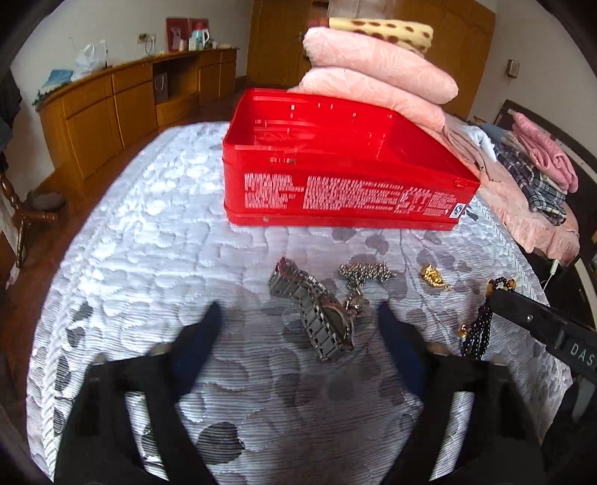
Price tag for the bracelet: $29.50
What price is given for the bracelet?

It's $29.50.

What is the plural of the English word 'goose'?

Geese

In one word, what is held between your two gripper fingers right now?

Nothing

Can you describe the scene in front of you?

I'm looking at a bed or padded surface with a pale quilted cover, where an open red box sits behind a watch and some small pieces of jewelry. Behind the box is a stack of folded pink bedding, with more fabrics piled to the right. A long wooden cabinet stands against the wall on the left.

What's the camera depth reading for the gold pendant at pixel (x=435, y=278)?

168 millimeters.

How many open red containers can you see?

There is one open red container.

